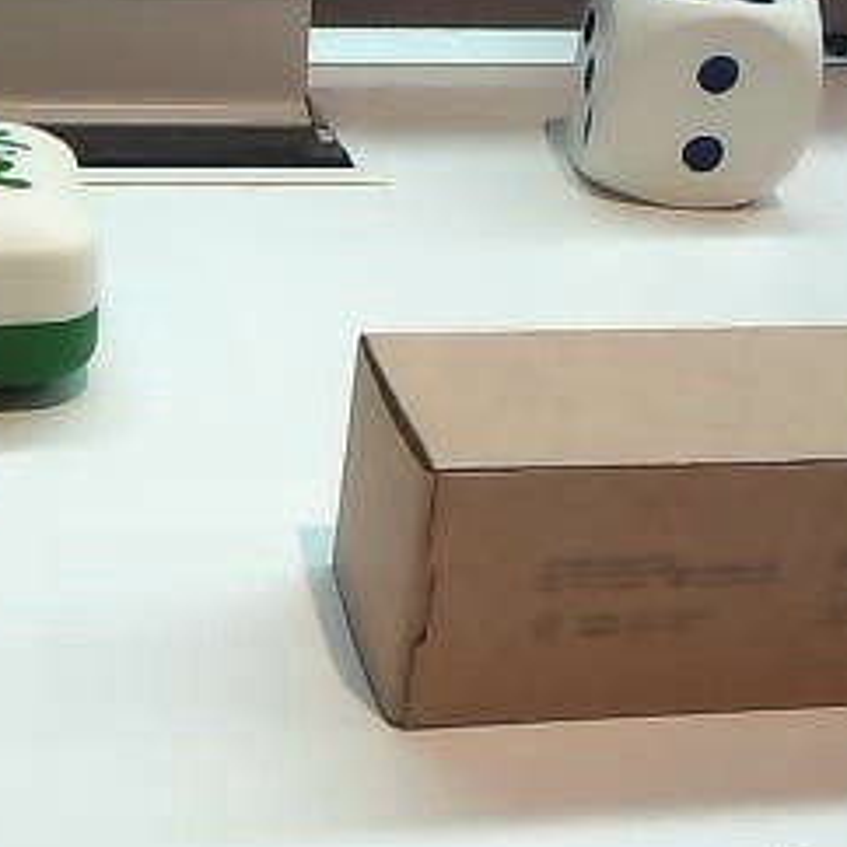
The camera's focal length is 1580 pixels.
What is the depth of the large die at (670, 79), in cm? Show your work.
True size: about 9.1 cm
Endpoints: (580, 66), (816, 100)
Size in pixels = sqrt((816 - 580)^2 + (100 - 66)^2) = 238 px
Depth = focal length * true size / size in pixels = 1580 * 9.1 / 238 = 60.4 cm
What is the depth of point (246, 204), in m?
0.62
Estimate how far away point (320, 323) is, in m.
0.53
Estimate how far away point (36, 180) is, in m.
0.46
